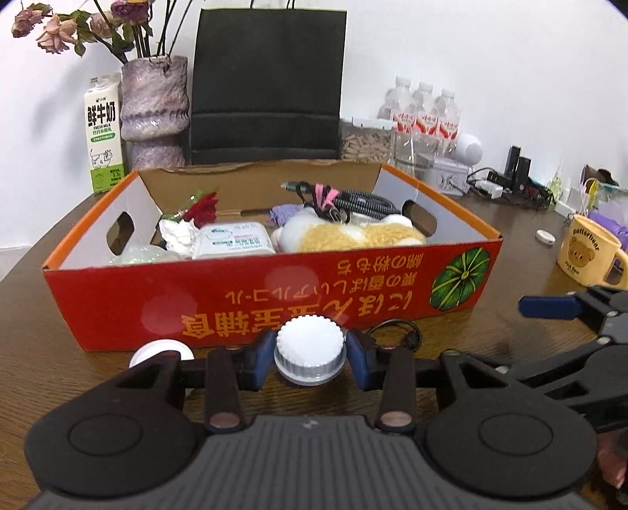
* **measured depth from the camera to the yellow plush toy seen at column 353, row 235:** 202 mm
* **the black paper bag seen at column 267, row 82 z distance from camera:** 420 mm
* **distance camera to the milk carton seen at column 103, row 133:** 407 mm
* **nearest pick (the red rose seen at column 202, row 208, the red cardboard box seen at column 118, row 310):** The red cardboard box
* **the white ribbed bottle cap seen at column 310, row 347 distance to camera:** 143 mm
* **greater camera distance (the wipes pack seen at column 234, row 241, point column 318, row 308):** The wipes pack seen at column 234, row 241
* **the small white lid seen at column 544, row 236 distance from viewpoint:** 399 mm
